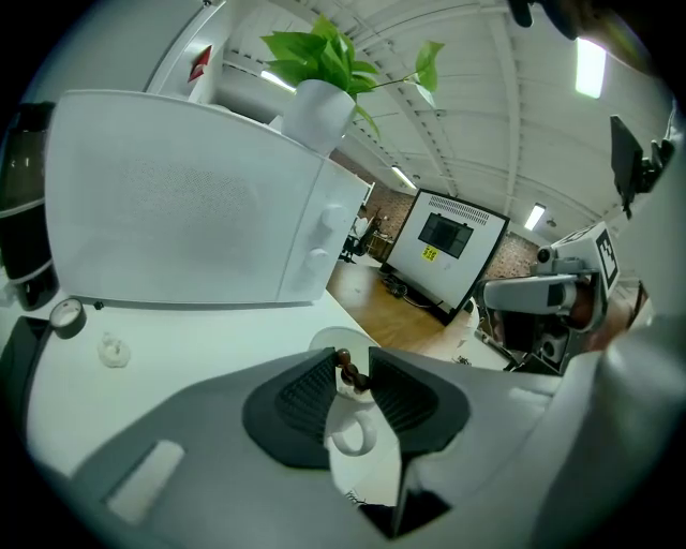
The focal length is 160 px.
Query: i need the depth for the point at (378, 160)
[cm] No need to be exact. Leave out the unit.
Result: 375
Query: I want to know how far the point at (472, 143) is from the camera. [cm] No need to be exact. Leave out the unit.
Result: 174
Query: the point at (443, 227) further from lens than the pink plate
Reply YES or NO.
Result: No pink plate in this image.
